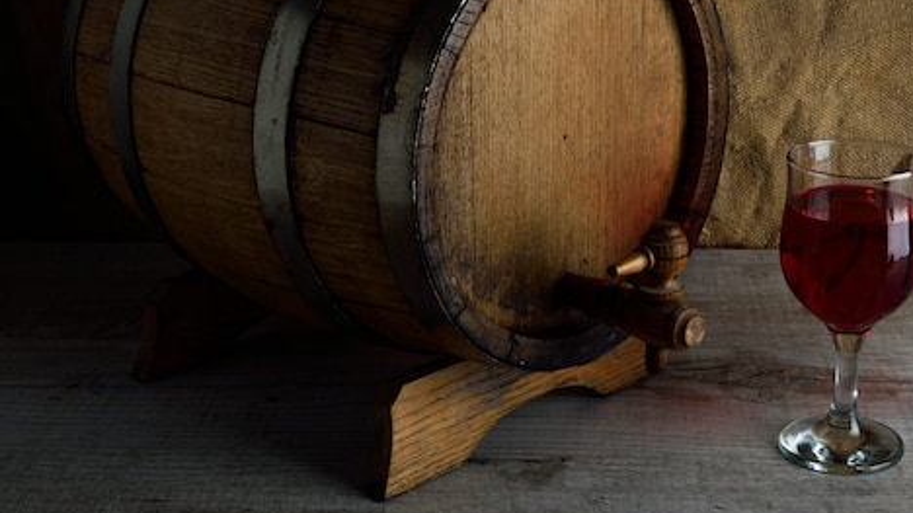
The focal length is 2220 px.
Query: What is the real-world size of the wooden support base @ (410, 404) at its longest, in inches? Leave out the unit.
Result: 10.6
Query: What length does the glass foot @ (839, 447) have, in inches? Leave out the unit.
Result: 2.5
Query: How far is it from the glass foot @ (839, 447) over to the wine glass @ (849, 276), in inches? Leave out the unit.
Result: 4.3
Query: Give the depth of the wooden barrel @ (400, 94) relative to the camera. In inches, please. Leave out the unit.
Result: 40.5
